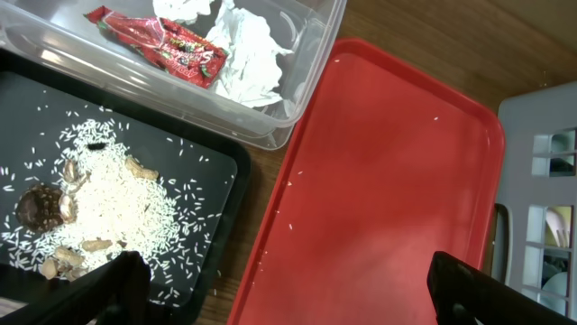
Give me the range from the camera to pixel (388, 109). (Unit: metres) Just the number.
0.386
Which has more distance from the camera: pixel (198, 253) or pixel (550, 114)?
pixel (550, 114)
In this image, which is closer: pixel (531, 99) or pixel (473, 289)?
pixel (473, 289)
Depth of pixel (139, 297) from the viewer? (Unit: metres) Just the number.
0.091
